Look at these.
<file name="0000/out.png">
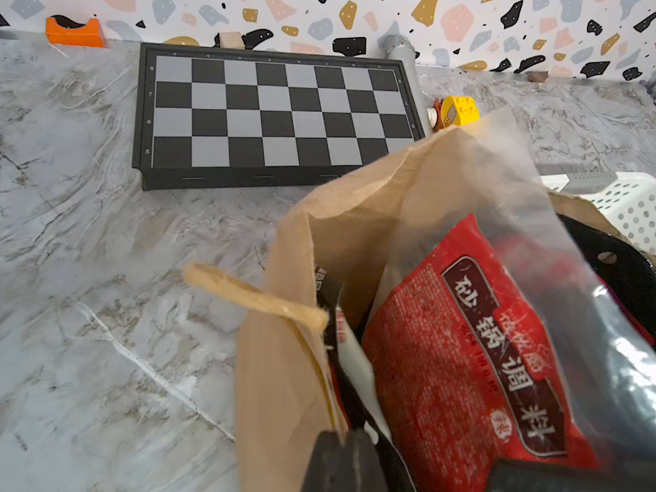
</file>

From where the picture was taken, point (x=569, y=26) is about 23.8 inches away.
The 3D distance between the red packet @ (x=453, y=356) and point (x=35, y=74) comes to 22.5 inches.
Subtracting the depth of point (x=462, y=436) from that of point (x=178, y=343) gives 9.0 inches.
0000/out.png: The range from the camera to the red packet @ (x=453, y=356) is 5.8 inches.
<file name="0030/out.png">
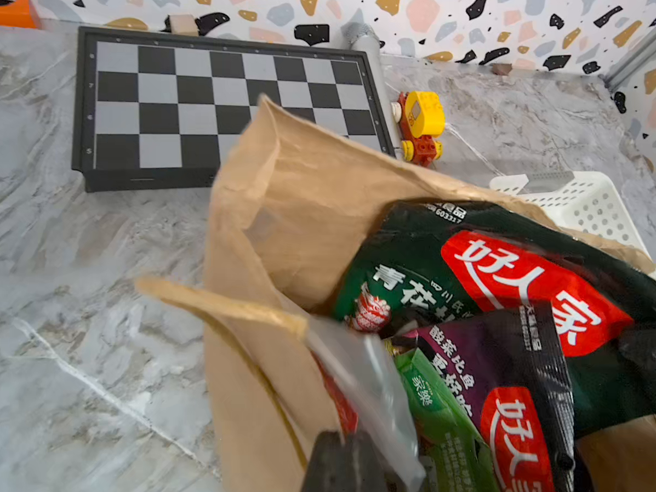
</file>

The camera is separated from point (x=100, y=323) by 14.2 inches.
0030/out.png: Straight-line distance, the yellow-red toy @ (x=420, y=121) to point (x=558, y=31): 15.6 inches.
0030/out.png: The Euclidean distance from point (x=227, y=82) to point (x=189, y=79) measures 1.6 inches.
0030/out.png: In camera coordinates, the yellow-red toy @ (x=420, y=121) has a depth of 19.1 inches.
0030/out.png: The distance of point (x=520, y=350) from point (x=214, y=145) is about 14.0 inches.
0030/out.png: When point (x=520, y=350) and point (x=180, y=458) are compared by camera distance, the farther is point (x=180, y=458).
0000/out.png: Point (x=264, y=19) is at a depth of 21.2 inches.
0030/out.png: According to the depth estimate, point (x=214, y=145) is 16.2 inches from the camera.
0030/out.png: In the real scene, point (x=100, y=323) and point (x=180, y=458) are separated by 5.5 inches, point to point.
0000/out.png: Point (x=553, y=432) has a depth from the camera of 4.4 inches.
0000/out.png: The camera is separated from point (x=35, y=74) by 18.4 inches.
